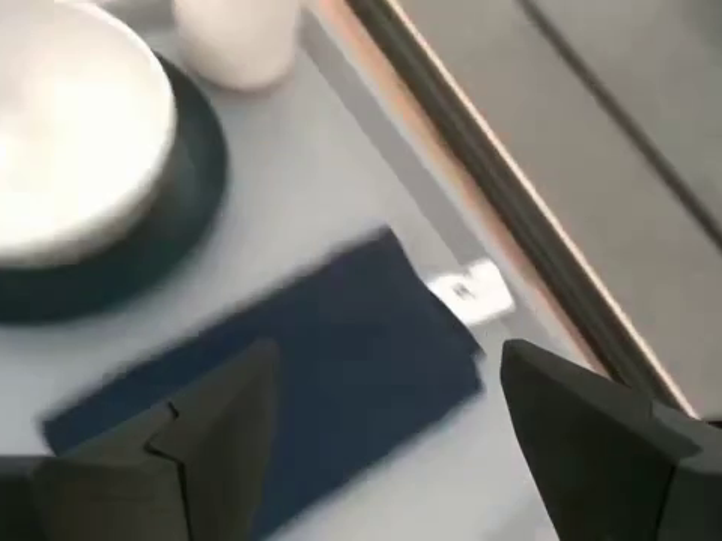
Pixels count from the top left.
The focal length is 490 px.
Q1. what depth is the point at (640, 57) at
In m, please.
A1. 1.888 metres

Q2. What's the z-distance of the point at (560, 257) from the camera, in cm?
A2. 35.0 centimetres

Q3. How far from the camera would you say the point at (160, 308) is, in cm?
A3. 28.2 centimetres

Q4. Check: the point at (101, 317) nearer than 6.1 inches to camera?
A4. nope

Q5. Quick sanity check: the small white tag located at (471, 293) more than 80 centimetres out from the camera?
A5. nope

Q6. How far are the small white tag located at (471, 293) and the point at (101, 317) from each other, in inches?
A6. 8.9 inches

